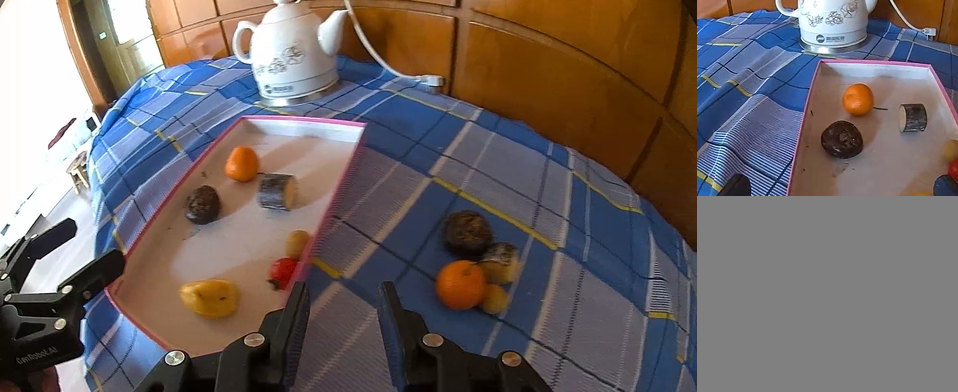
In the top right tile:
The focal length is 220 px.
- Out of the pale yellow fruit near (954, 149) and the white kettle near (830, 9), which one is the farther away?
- The white kettle
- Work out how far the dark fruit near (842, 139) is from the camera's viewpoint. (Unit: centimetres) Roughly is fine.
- 23 centimetres
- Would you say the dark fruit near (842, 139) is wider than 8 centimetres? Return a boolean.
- False
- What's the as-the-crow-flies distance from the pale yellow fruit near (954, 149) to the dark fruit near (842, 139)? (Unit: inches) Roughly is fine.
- 5 inches
